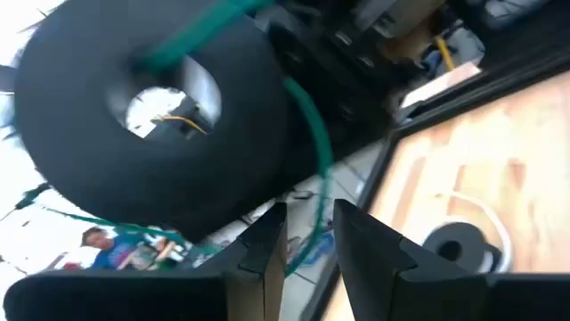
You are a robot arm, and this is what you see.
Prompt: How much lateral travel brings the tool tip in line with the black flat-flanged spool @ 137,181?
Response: Roughly 4.8cm left.

